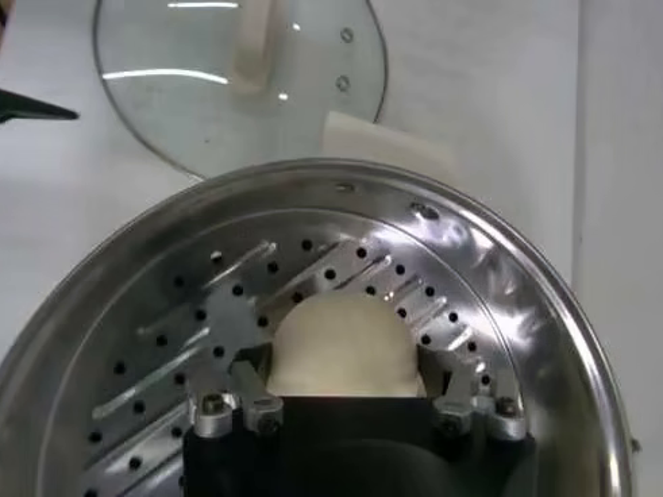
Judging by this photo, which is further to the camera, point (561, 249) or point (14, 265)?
point (561, 249)

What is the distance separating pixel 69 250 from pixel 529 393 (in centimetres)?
36.4

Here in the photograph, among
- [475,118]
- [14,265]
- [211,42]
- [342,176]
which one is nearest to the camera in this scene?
[342,176]

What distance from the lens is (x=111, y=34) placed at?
0.403 metres

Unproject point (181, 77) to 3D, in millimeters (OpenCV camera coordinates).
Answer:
(-141, -160, 412)

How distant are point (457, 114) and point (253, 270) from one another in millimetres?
330

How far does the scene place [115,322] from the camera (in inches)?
8.80

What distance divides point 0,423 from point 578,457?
0.847 ft

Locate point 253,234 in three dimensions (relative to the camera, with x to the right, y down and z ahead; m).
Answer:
(-0.045, -0.008, 0.254)

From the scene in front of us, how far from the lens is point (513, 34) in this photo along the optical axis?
520 mm

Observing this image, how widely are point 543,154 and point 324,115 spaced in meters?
0.259

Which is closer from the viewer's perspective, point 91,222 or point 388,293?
point 388,293

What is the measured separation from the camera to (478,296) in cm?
25.8

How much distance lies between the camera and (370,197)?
0.233 m

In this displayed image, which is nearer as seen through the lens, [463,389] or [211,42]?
[463,389]

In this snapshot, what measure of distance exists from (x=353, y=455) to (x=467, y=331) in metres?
0.162

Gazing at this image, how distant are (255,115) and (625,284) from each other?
1.461 feet

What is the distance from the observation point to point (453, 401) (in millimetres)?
156

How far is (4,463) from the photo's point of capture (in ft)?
0.544

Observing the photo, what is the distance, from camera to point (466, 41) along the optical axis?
50.0 centimetres

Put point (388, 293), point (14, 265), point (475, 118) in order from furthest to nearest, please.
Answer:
point (475, 118)
point (14, 265)
point (388, 293)

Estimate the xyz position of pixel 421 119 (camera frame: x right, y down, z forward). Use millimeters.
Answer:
(96, -136, 470)

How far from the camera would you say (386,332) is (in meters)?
0.231
